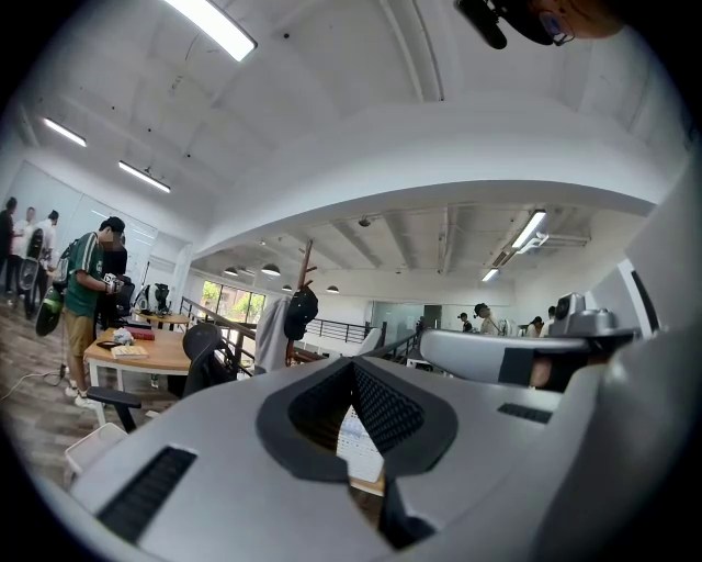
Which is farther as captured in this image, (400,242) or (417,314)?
(417,314)

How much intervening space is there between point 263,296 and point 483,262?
7641mm

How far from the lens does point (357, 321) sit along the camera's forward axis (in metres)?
5.770

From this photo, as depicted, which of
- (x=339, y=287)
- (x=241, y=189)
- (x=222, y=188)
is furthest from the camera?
(x=339, y=287)

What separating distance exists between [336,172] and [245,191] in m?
2.070

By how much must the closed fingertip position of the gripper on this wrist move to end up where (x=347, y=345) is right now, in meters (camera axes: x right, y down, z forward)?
(-0.034, 2.396, 5.511)

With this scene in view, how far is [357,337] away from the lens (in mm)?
5552

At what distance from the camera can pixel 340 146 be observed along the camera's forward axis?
58.08 inches

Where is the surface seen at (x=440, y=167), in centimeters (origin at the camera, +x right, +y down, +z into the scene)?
(60.3, -71.3, 87.5)

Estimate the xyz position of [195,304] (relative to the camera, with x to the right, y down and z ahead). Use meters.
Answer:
(-2.995, 0.551, 2.545)

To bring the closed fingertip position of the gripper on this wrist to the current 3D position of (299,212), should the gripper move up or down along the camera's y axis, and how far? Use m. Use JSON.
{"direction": "up", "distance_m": 0.635}

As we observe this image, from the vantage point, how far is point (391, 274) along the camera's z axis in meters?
5.717

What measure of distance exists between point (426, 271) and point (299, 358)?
5.223 meters

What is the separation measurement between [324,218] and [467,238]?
366.5 cm

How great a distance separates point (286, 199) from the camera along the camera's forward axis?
1611 millimetres

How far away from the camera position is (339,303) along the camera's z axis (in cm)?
625.4

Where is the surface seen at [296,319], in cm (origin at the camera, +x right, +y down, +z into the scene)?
(-24.7, 20.9, 76.1)

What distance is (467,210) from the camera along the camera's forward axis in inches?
101.19

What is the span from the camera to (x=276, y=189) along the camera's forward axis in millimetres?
1810

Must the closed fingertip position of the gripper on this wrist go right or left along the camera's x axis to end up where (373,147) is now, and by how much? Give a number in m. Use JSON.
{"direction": "right", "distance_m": 0.219}

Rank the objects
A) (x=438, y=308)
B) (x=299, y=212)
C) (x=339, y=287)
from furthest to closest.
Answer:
(x=339, y=287), (x=438, y=308), (x=299, y=212)

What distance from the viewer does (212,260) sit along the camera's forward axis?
4.660 m

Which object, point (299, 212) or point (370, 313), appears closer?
point (299, 212)

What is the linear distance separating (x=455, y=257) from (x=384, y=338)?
11.143 ft

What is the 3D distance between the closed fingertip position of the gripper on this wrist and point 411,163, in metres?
1.314

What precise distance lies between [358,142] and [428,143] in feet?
2.347

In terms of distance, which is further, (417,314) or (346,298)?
(346,298)
